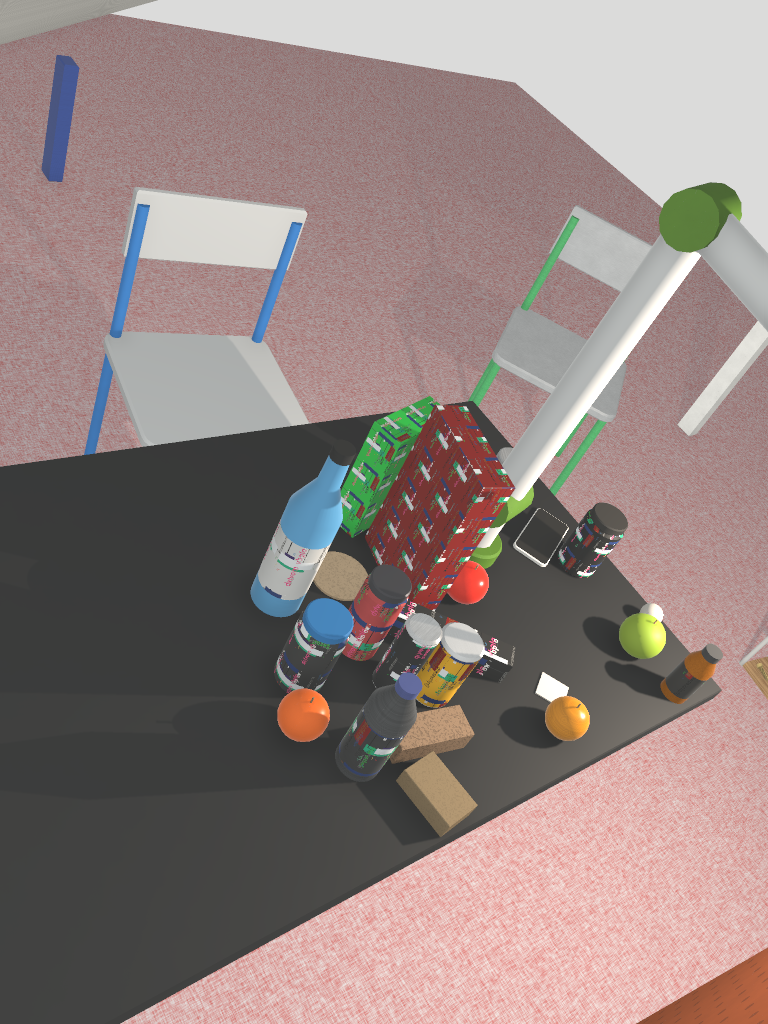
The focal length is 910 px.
The bottle @ 303,537 lies at a distance from the box @ 436,793 of about 0.37m.
The tile @ 550,688 appears at a camera distance of 1.40m.
Measured from the camera, the jar @ 592,540 is 1.56m away.
